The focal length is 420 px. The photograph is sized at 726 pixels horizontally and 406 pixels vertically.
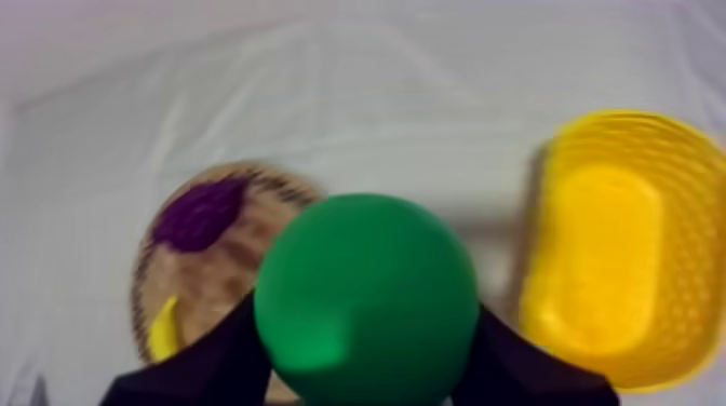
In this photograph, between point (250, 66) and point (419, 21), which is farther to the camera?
point (250, 66)

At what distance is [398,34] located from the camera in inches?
18.28

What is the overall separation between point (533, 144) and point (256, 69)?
34.1cm

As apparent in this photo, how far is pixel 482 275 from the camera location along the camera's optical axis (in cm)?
38.7

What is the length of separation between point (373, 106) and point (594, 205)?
0.836ft

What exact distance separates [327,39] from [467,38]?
0.167 meters

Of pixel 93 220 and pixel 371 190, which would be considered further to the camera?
pixel 93 220

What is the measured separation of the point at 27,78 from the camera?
1.838ft

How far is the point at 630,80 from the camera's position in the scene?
395mm

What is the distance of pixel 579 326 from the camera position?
354 mm

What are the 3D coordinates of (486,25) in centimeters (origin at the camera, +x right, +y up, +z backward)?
(12.9, 20.8, -44.4)

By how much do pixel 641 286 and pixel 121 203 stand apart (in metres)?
0.635

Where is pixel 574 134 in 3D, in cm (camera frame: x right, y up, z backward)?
(15.7, 5.6, -30.3)

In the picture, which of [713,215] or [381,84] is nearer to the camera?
[713,215]

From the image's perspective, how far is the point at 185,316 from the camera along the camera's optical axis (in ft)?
1.450

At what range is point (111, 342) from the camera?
462mm

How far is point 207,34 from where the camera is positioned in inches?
20.68

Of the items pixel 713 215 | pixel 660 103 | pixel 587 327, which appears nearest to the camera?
pixel 713 215

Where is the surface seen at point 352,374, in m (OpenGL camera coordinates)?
(-0.005, -0.037, -0.087)

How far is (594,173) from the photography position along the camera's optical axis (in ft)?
1.243

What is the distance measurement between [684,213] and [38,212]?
2.967 feet

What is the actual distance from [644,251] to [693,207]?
0.067 meters

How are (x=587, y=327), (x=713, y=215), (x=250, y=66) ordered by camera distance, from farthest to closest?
(x=250, y=66) > (x=587, y=327) > (x=713, y=215)
